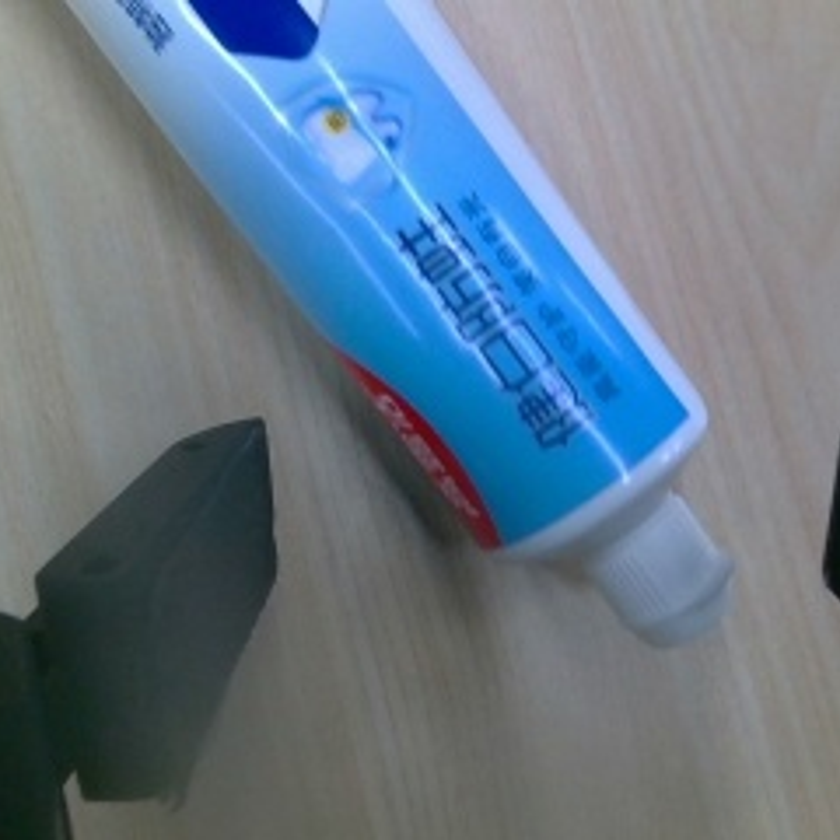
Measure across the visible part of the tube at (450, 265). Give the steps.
Physical span ≈ 3.4 cm
Endpoints: (341, 348), (551, 190)
Span in pixels = √((551 − 341)² + (348 − 190)²) = 263 px
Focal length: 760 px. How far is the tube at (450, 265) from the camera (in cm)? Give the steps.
Depth = focal length × physical span / span in pixels = 760 × 3.4 / 263 = 9.8 cm
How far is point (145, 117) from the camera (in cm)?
11.8
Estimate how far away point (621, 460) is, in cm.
9.4
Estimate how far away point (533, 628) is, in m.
0.129
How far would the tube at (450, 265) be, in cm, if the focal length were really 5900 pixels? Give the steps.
Depth = focal length × physical span / span in pixels = 5900 × 3.4 / 263 = 76.3 cm
